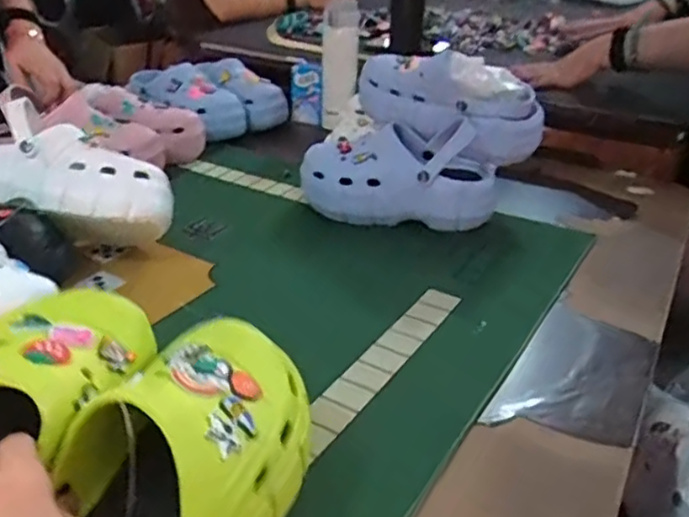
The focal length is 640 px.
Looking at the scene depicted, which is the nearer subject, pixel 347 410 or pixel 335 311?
pixel 347 410

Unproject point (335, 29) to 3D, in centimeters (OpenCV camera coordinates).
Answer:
(-1.8, -44.6, 125.8)

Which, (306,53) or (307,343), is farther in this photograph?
(306,53)

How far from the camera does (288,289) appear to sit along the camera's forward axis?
0.93m

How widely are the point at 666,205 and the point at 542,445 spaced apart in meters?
0.71

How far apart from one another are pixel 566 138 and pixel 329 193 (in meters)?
0.57

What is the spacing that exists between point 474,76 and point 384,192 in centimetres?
20.1

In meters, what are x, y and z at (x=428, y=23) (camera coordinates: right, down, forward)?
(0.238, -0.665, 1.826)

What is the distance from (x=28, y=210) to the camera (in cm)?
72.9

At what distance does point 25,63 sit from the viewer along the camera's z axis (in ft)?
3.37

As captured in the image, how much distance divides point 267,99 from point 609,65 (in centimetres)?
66.8

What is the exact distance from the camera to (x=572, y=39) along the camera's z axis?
5.291 ft

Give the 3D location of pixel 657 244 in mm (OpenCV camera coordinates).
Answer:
(471, -21, 978)

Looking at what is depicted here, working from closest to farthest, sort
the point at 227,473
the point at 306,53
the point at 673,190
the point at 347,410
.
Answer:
the point at 227,473, the point at 347,410, the point at 673,190, the point at 306,53

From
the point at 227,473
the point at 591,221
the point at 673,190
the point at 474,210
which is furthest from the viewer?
the point at 673,190

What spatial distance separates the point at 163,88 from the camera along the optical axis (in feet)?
3.98

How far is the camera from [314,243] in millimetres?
912

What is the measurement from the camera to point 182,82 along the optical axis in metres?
1.22

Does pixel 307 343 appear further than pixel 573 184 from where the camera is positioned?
No

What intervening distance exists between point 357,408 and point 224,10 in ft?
5.47

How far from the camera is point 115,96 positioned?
104.7cm

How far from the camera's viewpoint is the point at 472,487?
493 mm

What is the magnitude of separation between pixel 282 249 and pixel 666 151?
2.420 feet
